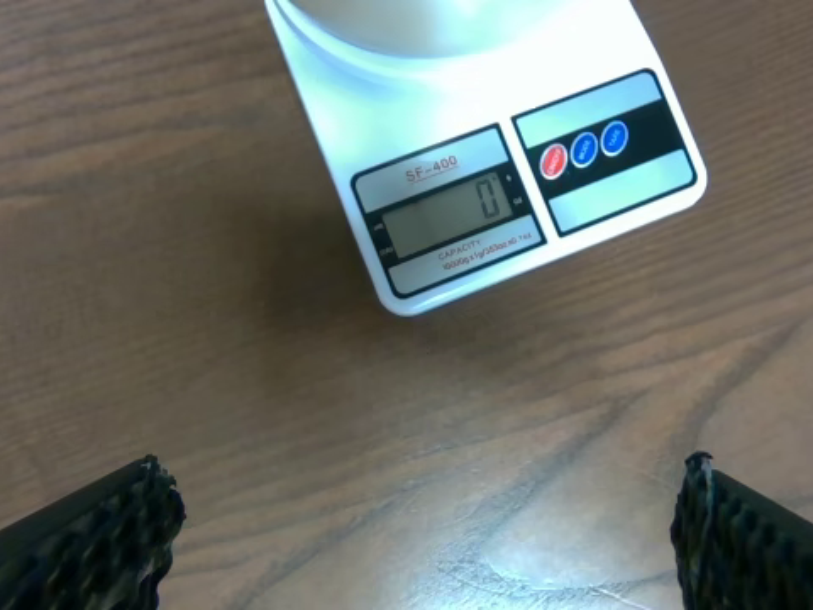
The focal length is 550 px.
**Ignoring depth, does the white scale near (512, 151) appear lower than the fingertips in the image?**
no

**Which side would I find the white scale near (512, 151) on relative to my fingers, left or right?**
right

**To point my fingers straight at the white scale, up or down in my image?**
up

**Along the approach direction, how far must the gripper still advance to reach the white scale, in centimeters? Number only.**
16.6

